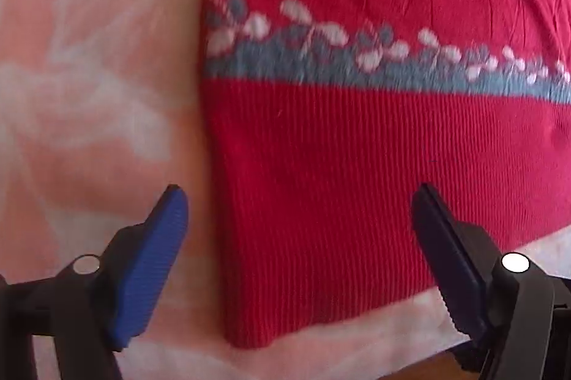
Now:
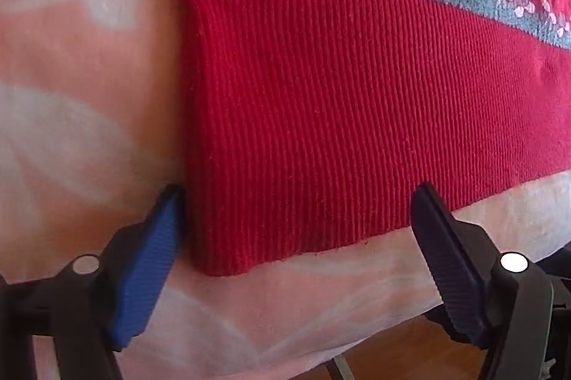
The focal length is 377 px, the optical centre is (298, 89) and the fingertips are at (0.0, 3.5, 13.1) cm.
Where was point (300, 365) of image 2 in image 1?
out of view
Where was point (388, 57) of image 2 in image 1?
[395, 156]
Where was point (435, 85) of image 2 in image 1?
[438, 174]
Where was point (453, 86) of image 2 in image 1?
[456, 171]
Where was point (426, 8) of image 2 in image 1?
[434, 103]
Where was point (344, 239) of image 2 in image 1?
[349, 313]
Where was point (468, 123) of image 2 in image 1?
[470, 202]
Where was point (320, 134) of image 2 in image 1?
[330, 231]
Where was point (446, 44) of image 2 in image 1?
[452, 133]
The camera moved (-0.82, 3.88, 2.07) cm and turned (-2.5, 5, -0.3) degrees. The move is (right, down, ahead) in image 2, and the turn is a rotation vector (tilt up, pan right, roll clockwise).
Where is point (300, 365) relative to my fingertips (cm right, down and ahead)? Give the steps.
Match in image 1: out of view, so can't triangulate
Depth ≈ 13.7 cm
Right of the camera ≈ 0.1 cm
Down from the camera ≈ 12.5 cm
Offset = (right, down, depth) - fingertips = (0.1, 12.5, 13.7) - (0.0, 3.5, 13.1) = (0.1, 9.0, 0.6) cm
Between the fingers? no
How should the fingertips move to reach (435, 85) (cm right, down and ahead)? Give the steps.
Match in image 1: (438, 174)
Lens distortion: too large to triangulate
Depth ≈ 17.2 cm
Right of the camera ≈ 6.5 cm
Down from the camera ≈ -0.2 cm
Offset = (right, down, depth) - fingertips = (6.5, -0.2, 17.2) - (0.0, 3.5, 13.1) = (6.5, -3.7, 4.1) cm
Between the fingers? no
